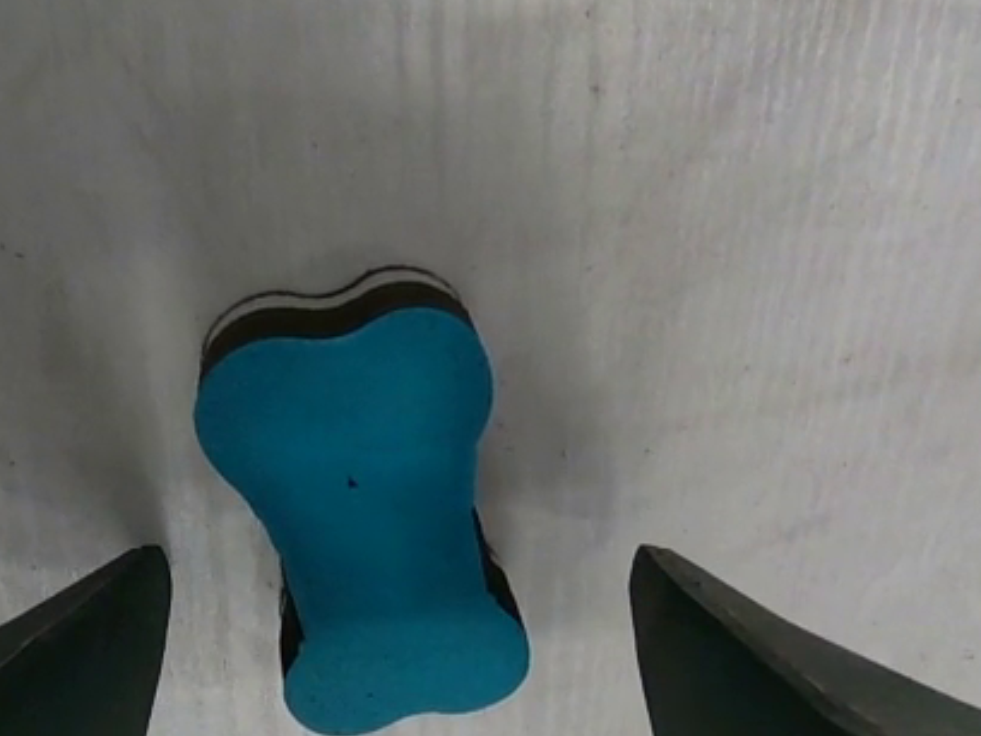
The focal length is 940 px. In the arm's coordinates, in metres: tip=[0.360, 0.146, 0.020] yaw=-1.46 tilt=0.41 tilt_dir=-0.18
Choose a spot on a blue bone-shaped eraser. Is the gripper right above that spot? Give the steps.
Blue bone-shaped eraser: pixel (364, 513)
Going straight down, the gripper lands at: (398, 571)
Error right in the picture ≈ -0.006 m
Error up in the picture ≈ 0.017 m
Picture right, in the arm's axes = (cos(yaw), sin(yaw)) = (cos(-1.46), sin(-1.46)) = (0.111, -0.994)
Picture up, in the arm's axes = (-sin(yaw), cos(yaw)) = (0.994, 0.111)
Move = error right · picture right + error up · picture up = -0.006 · (0.111, -0.994) + 0.017 · (0.994, 0.111) = (0.016, 0.008) m
New position = tip + move = (0.360, 0.146) + (0.016, 0.008) = (0.376, 0.154) m
Length of the move = √(0.016² + 0.008²) = 0.018 m
Lined up (within 0.02 m)? 0.018 < 0.02, so yes
